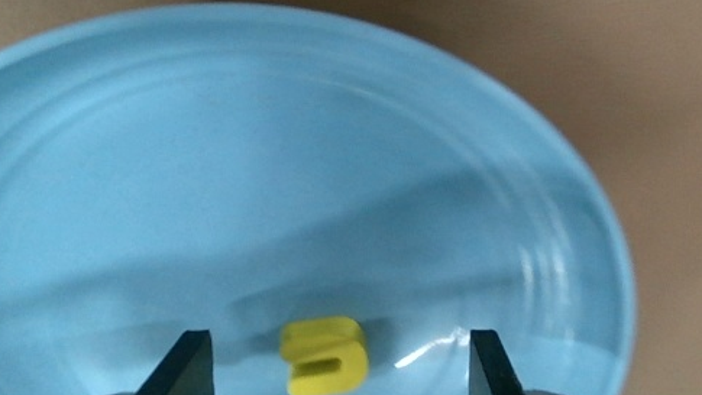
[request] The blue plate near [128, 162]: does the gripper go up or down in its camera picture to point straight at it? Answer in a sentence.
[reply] Move the hand up.
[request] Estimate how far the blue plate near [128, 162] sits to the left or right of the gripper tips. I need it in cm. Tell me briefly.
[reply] Just about 5.0cm left.
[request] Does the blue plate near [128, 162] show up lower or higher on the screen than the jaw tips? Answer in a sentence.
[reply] The blue plate near [128, 162] is higher in the photo.
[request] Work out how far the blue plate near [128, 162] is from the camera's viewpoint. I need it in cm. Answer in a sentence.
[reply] It's roughly 13.5cm from the lens.
